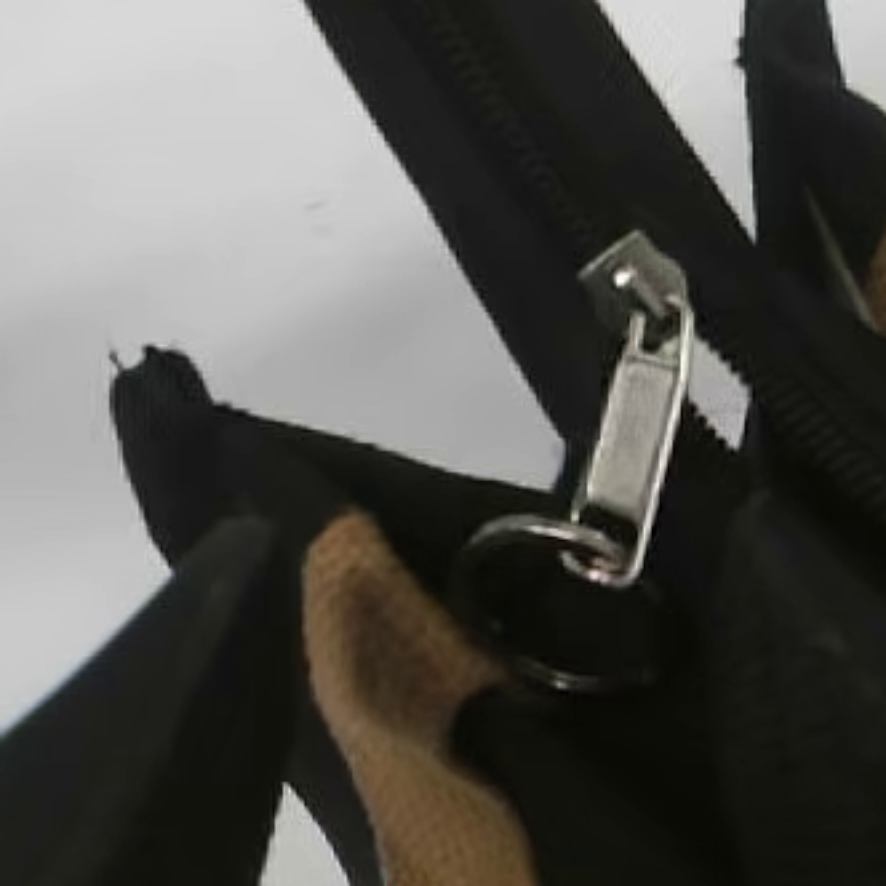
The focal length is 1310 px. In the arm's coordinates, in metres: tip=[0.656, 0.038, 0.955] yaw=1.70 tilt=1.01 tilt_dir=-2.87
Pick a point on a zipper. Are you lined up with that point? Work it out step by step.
Zipper: at (628, 438)
Where the gripper would land, going straight down: (514, 635)
Offset right in the picture ≈ 0.013 m
Offset up in the picture ≈ 0.014 m
Picture right, in the arm's axes = (cos(yaw), sin(yaw)) = (cos(1.70), sin(1.70)) = (-0.129, 0.992)
Picture up, in the arm's axes = (-sin(yaw), cos(yaw)) = (-0.992, -0.129)
Move = offset right × picture right + offset up × picture up = 0.013 × (-0.129, 0.992) + 0.014 × (-0.992, -0.129) = (-0.016, 0.011) m
Target = tip + move = (0.656, 0.038) + (-0.016, 0.011) = (0.640, 0.049) m
Distance to move = √((-0.016)² + 0.011²) = 0.019 m
Lined up (within 0.02 m)? 0.019 < 0.02, so yes
